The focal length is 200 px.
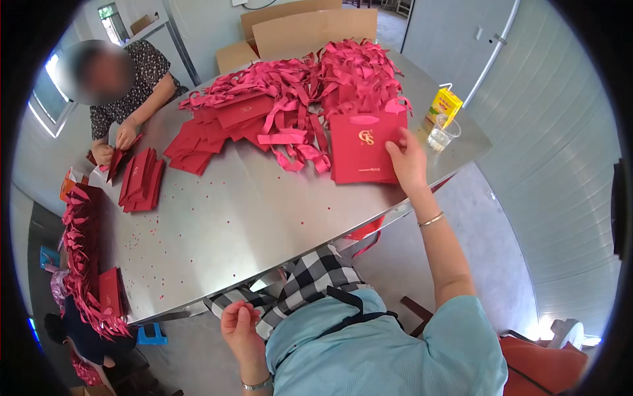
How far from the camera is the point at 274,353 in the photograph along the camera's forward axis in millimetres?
329

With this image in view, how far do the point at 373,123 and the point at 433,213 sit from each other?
213 millimetres

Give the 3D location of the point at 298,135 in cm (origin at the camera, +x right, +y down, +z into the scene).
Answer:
(-4.5, -15.0, 39.7)

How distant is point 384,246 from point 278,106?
0.969 metres

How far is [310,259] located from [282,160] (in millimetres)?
259

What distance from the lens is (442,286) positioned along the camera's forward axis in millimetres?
289

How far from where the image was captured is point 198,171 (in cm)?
41.1

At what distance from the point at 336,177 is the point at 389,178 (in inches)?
4.29

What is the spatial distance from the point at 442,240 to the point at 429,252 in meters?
0.037

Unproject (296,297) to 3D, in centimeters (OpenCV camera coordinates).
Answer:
(-5.8, 22.4, 46.8)

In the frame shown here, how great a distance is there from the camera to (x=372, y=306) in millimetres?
412

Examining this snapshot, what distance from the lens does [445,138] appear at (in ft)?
1.406

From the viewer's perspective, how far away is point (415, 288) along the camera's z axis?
103.0 centimetres

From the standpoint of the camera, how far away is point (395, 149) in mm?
369

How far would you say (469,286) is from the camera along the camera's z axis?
0.252m

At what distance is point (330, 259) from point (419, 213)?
26.9 centimetres

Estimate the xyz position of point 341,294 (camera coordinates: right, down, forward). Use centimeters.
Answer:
(5.0, 19.4, 42.3)

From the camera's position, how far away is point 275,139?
1.307ft
